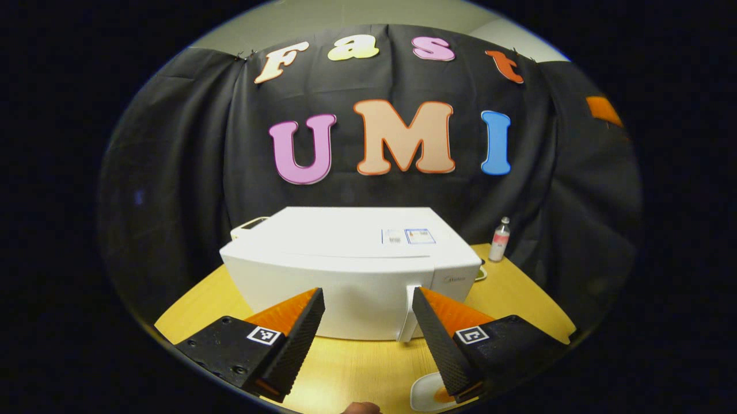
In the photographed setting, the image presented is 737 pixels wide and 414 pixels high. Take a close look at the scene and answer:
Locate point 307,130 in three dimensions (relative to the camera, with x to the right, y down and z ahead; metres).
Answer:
(-0.226, -0.331, 0.591)

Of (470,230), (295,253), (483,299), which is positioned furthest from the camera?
(470,230)

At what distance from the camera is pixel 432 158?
561 mm

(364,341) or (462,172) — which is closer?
(364,341)

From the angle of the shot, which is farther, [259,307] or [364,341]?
[364,341]

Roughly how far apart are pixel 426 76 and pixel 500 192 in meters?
0.575

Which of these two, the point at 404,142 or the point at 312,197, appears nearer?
the point at 404,142

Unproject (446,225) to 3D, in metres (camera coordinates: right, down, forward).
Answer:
(0.145, 0.032, 0.320)

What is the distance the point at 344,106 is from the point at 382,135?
19.4 centimetres

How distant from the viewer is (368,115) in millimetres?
544

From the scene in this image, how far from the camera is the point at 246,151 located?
2.031ft

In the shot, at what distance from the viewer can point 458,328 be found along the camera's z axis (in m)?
0.076

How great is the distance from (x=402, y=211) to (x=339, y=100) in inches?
19.94

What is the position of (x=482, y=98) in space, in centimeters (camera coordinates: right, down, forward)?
(43.5, -48.9, 47.4)

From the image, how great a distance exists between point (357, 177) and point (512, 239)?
75.4 centimetres

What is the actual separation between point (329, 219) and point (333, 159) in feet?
1.081

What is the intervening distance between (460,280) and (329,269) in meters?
0.164

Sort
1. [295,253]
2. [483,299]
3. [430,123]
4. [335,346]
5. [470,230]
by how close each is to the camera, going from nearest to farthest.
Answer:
[295,253] → [335,346] → [483,299] → [430,123] → [470,230]

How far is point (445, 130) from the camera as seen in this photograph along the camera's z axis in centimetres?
52.9

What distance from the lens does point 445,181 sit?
1.905ft

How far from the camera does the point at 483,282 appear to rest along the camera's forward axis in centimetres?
43.3

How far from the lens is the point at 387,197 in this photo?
61.6cm

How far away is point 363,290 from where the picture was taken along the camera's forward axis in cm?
20.7
